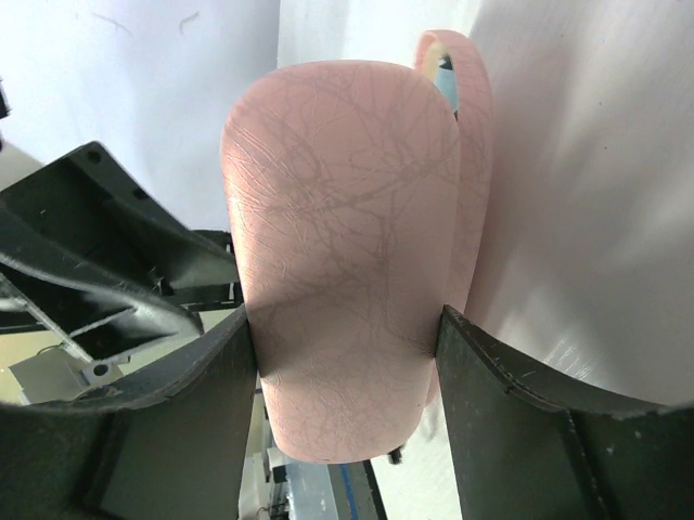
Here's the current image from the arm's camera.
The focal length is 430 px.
(1) I want to know how far pixel x=393, y=416 is from pixel x=187, y=26.
Options: 24.7 inches | 42.5 inches
Solution: 24.7 inches
(2) What depth does the camera see pixel x=393, y=416 at?
Options: 4.2 inches | 6.1 inches
Solution: 6.1 inches
(3) As seen in the photo, which lies farther from the camera: pixel x=303, y=379 or pixel x=155, y=170?
Options: pixel x=303, y=379 | pixel x=155, y=170
Solution: pixel x=155, y=170
(4) Looking at this photo, would you say pixel x=214, y=351 is nearer to the camera than pixel x=187, y=26?
Options: No | Yes
Solution: Yes
(5) Given pixel x=27, y=471 and pixel x=125, y=254, return the one farther from the camera.
Options: pixel x=27, y=471 | pixel x=125, y=254
Solution: pixel x=125, y=254
(6) I'm wondering how far pixel x=303, y=379 is from pixel x=27, y=471.
Options: 8.5 inches | 3.9 inches
Solution: 3.9 inches
